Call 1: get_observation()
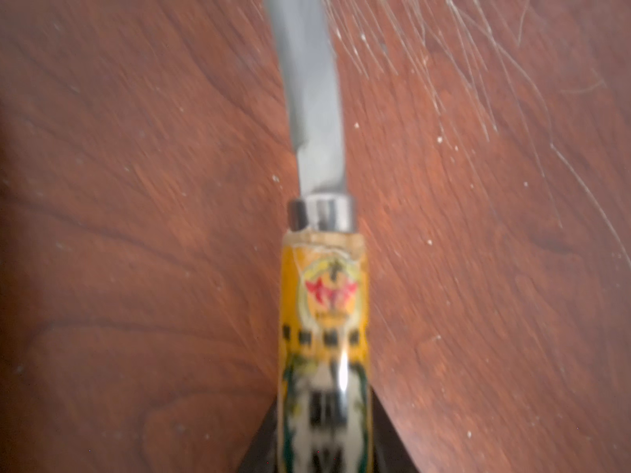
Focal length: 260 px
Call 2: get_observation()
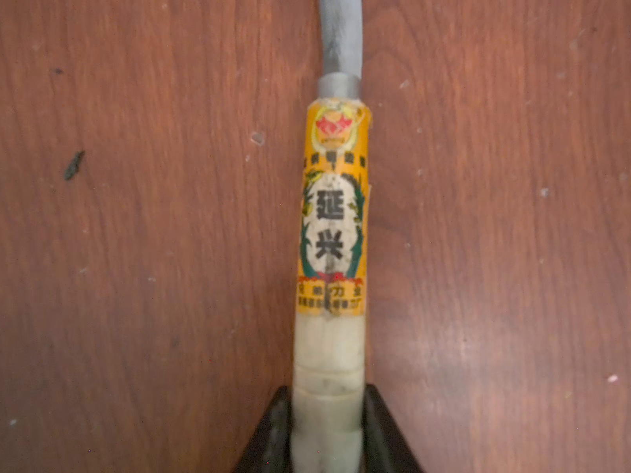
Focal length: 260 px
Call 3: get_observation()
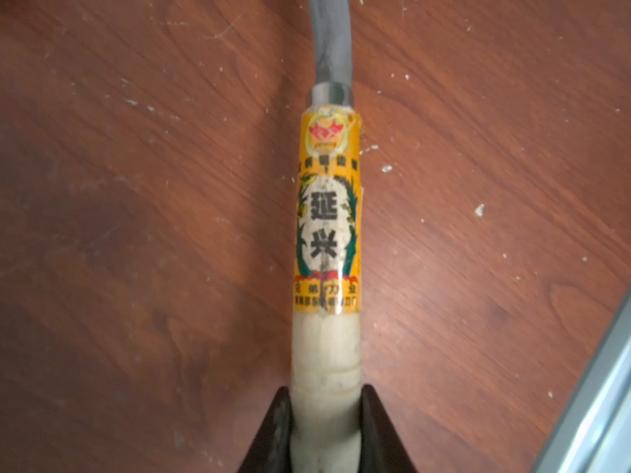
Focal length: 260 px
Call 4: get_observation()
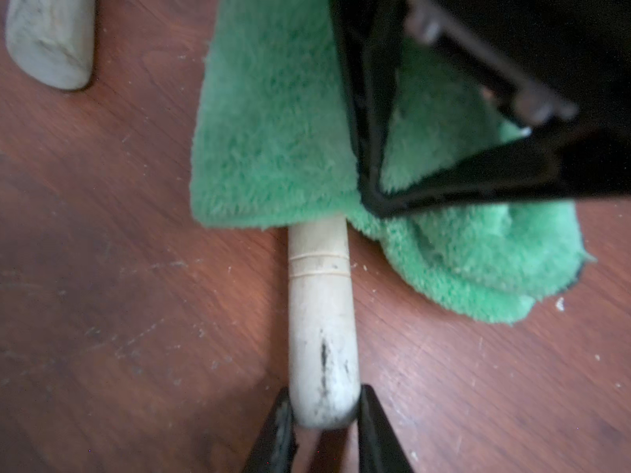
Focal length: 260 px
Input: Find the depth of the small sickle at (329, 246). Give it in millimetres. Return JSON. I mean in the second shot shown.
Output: {"estimate_mm": 79}
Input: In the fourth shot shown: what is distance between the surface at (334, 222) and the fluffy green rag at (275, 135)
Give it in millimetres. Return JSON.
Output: {"estimate_mm": 35}
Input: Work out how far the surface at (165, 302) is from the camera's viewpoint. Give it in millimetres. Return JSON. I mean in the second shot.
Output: {"estimate_mm": 102}
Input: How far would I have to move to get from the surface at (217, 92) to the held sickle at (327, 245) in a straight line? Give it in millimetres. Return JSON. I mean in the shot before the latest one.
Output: {"estimate_mm": 97}
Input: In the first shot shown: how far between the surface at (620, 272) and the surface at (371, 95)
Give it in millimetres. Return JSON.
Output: {"estimate_mm": 173}
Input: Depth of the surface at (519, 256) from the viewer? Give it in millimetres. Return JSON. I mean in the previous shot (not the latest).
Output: {"estimate_mm": 144}
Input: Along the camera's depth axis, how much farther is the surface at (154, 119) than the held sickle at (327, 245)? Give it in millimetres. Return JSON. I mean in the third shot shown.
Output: {"estimate_mm": 45}
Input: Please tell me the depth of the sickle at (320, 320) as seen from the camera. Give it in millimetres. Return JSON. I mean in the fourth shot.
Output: {"estimate_mm": 87}
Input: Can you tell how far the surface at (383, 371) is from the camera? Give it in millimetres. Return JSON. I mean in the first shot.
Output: {"estimate_mm": 108}
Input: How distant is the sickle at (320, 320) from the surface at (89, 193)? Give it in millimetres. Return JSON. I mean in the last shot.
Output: {"estimate_mm": 104}
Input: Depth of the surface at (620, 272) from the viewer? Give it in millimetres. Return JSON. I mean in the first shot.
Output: {"estimate_mm": 146}
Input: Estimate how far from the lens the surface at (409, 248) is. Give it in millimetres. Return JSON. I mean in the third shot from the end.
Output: {"estimate_mm": 100}
